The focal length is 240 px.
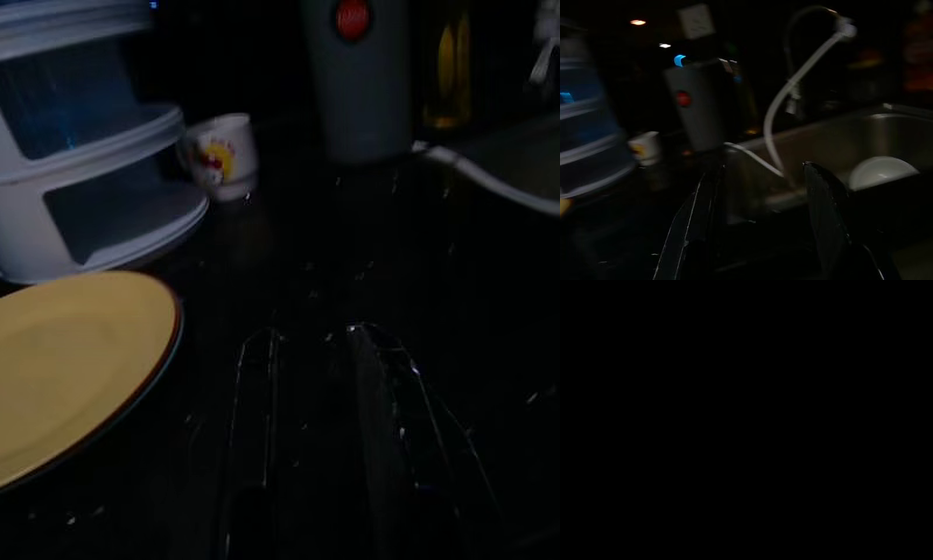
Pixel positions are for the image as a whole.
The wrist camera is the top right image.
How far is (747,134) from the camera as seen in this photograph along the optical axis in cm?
72.9

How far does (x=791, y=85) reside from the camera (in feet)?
1.974

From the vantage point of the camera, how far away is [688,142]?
0.783 meters

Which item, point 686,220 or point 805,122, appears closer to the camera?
point 686,220

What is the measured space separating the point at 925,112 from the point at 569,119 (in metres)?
0.921

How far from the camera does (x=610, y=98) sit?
646 mm

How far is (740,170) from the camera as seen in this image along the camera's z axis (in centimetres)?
65.1

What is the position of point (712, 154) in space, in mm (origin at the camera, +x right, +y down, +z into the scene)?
(-94, 49, 630)

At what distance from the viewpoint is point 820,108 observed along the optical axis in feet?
2.471

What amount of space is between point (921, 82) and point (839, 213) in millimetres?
763

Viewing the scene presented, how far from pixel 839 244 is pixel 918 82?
2.536 ft

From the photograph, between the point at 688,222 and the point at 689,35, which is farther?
the point at 689,35

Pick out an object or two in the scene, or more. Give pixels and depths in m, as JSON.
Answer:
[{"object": "white dish", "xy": [880, 171], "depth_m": 0.613}]

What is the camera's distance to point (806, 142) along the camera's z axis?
2.260 feet

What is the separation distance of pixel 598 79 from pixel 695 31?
0.314 m

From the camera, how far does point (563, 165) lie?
567mm

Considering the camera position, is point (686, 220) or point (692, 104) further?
point (692, 104)

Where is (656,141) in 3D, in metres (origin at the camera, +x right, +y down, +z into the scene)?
(-0.266, 0.012, 0.688)
